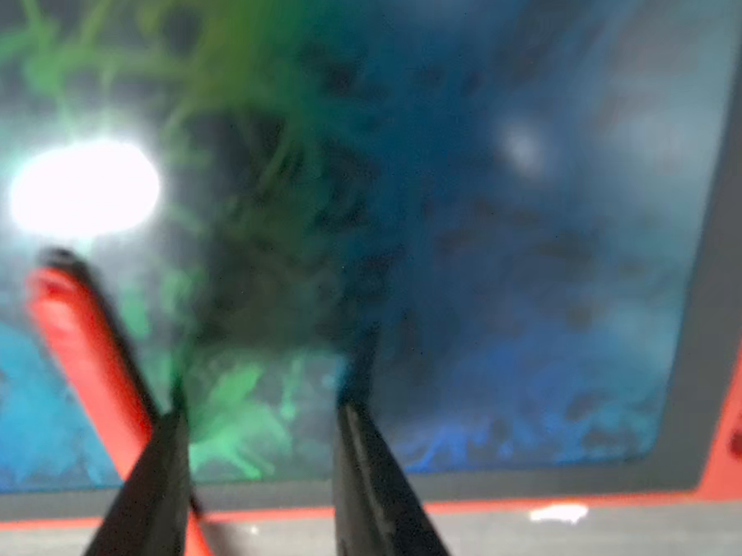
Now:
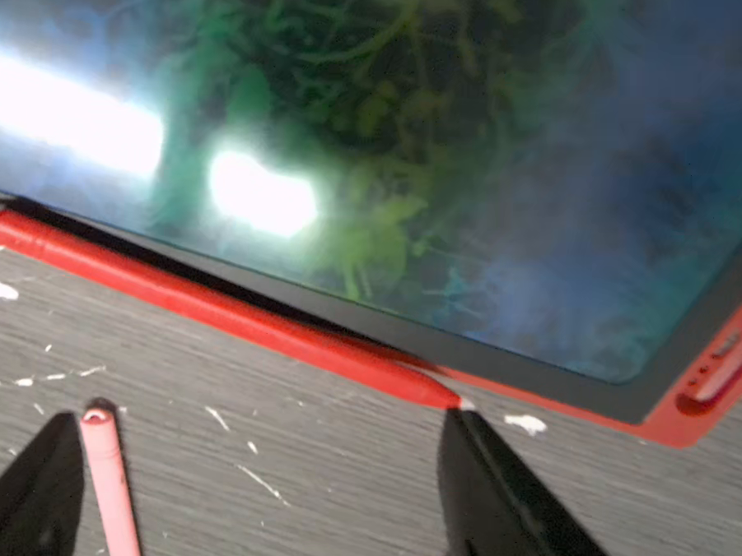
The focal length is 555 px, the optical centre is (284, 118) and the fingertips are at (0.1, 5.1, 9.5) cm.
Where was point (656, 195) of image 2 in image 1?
[532, 257]
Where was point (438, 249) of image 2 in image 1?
[309, 404]
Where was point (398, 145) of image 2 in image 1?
[185, 331]
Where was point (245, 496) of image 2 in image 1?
out of view
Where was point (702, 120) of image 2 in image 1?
[527, 157]
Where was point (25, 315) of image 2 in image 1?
out of view
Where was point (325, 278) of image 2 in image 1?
[213, 469]
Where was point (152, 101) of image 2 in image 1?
out of view
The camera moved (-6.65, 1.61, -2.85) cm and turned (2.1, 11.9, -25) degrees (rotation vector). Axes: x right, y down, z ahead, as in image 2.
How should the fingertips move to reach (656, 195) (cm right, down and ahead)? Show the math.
Same point in image 1: (532, 257)
Lens distortion: small
Without the rotation = (532, 257) rotated by (-2.1, -11.9, 25) degrees = (329, 334)
Parallax in x = 329 - 656 = -327 px
Pixels from centre = 329 - 284 = 45 px
Depth = (focal length * move right - pixels from centre * move ahead) / parallax = (555 * (-6.65) - 45 * (-2.85)) / (-327) = (-3690.75 - (-128.25)) / (-327) = -3562.5 / (-327) = 10.9 cm
Right of the camera = (x - centre x) * depth / focal length = (656 - 284) * 10.9 / 555 = 7.3 cm
Down from the camera = (y - centre y) * depth / focal length = (195 - 118) * 10.9 / 555 = 1.5 cm
Offset = (right, down, depth) - fingertips = (7.3, 1.5, 10.9) - (0.1, 5.1, 9.5) = (7.2, -3.6, 1.4) cm
Would the fingertips close on that exact spot? no
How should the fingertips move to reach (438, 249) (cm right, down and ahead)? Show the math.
Same point in image 1: (309, 404)
Lens distortion: small
Without the rotation = (309, 404) rotated by (-2.1, -11.9, 25) degrees = (60, 398)
Parallax in x = 60 - 438 = -378 px
Pixels from centre = 60 - 284 = -224 px
Depth = (focal length * move right - pixels from centre * move ahead) / parallax = (555 * (-6.65) - (-224) * (-2.85)) / (-378) = (-3690.75 - 638.4) / (-378) = -4329.15 / (-378) = 11.5 cm
Right of the camera ~ 3.2 cm
Down from the camera ~ 2.5 cm
Offset = (right, down, depth) - fingertips = (3.2, 2.5, 11.5) - (0.1, 5.1, 9.5) = (3.1, -2.6, 2.0) cm
Would the fingertips close on that exact spot? no
